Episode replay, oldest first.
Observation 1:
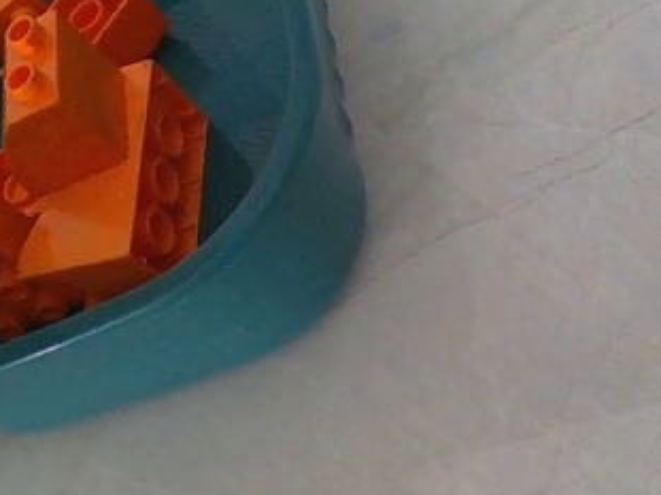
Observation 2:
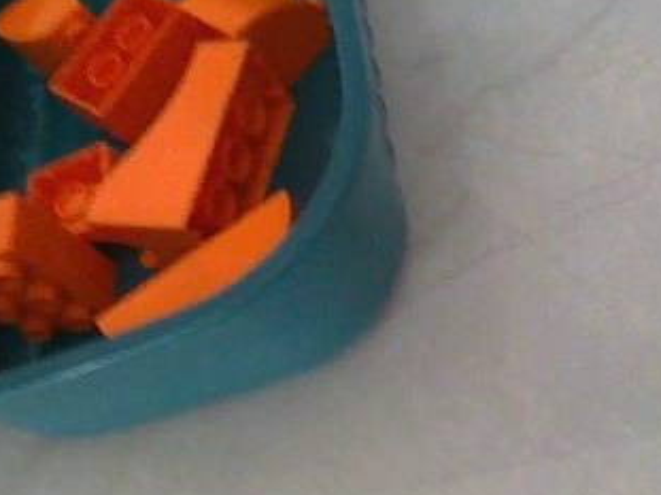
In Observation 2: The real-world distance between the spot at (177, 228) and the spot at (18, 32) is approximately 4.9 inches.
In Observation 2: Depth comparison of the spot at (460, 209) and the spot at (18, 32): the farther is the spot at (18, 32).
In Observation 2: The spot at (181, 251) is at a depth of 9.8 inches.
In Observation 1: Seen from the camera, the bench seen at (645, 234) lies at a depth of 7.9 inches.
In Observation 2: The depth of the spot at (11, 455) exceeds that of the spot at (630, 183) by 1.8 inches.
